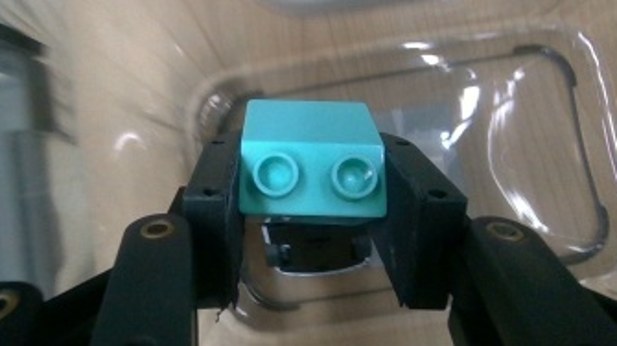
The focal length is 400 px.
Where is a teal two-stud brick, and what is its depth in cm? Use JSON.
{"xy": [312, 146], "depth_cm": 9.8}
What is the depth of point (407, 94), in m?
0.191
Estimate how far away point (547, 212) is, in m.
0.186
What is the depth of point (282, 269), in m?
0.171
